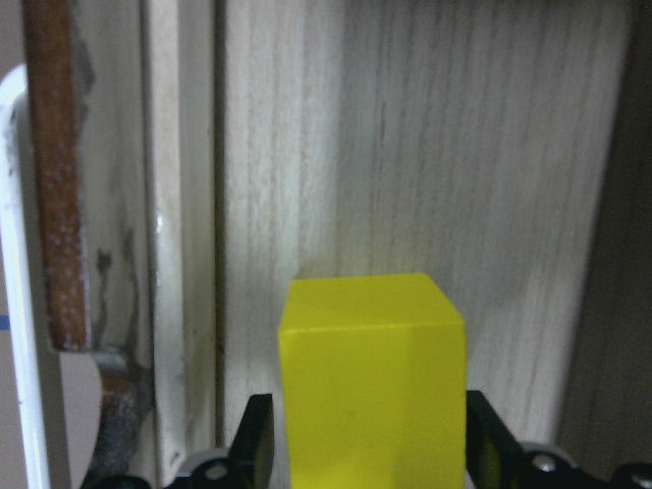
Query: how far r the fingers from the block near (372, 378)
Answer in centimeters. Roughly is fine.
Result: 4 cm away.
